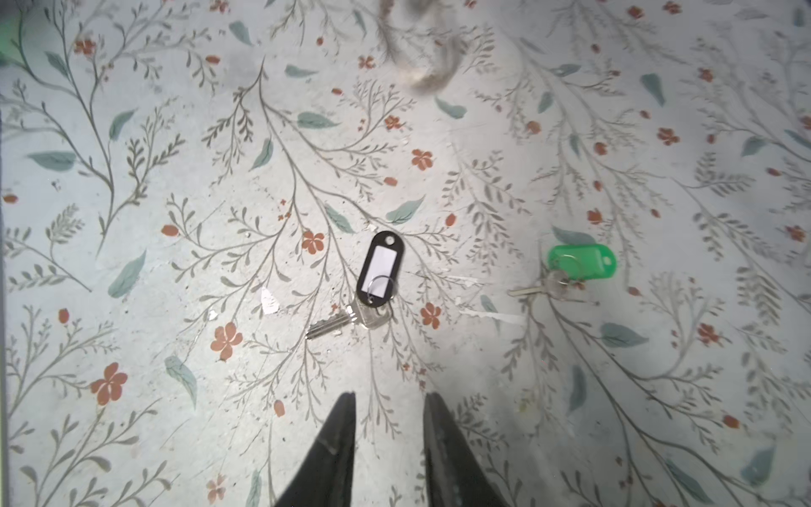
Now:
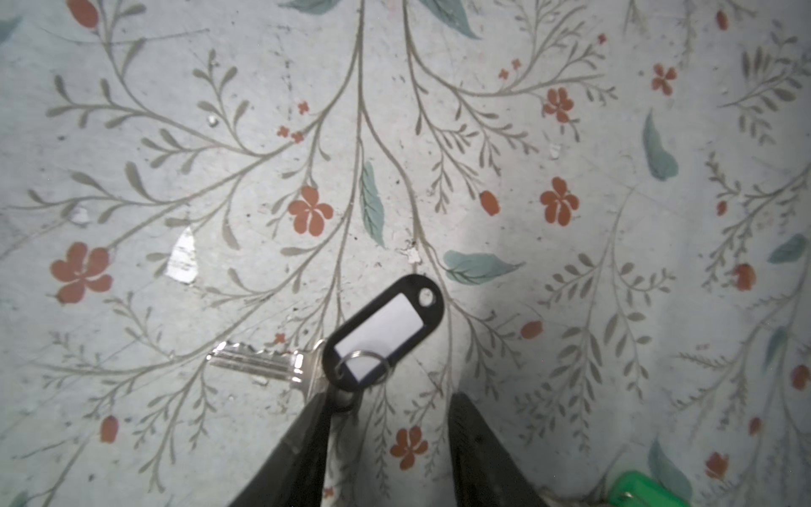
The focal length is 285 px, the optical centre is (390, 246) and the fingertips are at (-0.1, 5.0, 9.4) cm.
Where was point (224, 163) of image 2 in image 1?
[262, 248]
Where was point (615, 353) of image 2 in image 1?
[499, 202]
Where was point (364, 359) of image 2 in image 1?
[378, 281]
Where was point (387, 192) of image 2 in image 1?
[342, 209]
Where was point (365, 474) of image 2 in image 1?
[418, 344]
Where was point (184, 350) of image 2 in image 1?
[293, 344]
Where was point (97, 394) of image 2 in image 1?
[264, 394]
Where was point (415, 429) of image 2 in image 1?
[428, 304]
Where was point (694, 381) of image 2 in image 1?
[548, 187]
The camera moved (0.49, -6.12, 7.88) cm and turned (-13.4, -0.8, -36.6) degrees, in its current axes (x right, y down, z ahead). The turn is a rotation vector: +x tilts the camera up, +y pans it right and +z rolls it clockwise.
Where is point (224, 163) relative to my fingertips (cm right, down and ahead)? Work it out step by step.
In image 1: (262, 248)
Lens distortion: small
Without the rotation = (262, 248) rotated by (13.4, 0.8, 36.6) degrees = (306, 104)
Parallax in x = 306 - 224 = 82 px
Pixels from centre = 306 - 390 = -84 px
Depth = (focal length · move right - pixels from centre · move ahead) / parallax = (285 · 0.49 - (-84) · 7.88) / 82 = (139.65 - (-661.92)) / 82 = 801.57 / 82 = 9.8 cm
Right of the camera = (x - centre x) · depth / focal length = (224 - 390) · 9.8 / 285 = -5.7 cm
Down from the camera = (y - centre y) · depth / focal length = (163 - 246) · 9.8 / 285 = -2.9 cm
Offset = (right, down, depth) - fingertips = (-5.7, -2.9, 9.8) - (-0.1, 5.0, 9.4) = (-5.6, -7.9, 0.4) cm
Between the fingers? no
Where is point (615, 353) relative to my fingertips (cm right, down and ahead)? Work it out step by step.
In image 1: (499, 202)
Lens distortion: small
Without the rotation = (499, 202) rotated by (13.4, 0.8, 36.6) degrees = (533, 215)
Parallax in y = 215 - 353 = -138 px
Pixels from centre = 215 - 246 = -31 px
Depth = (focal length · move down - pixels from centre · move ahead) / parallax = (285 · (-6.12) - (-31) · 7.88) / (-138) = (-1744.2 - (-244.28)) / (-138) = -1499.92 / (-138) = 10.9 cm
Right of the camera ≈ 8.6 cm
Down from the camera ≈ 3.9 cm
Offset = (right, down, depth) - fingertips = (8.6, 3.9, 10.9) - (-0.1, 5.0, 9.4) = (8.7, -1.1, 1.5) cm
Between the fingers? no
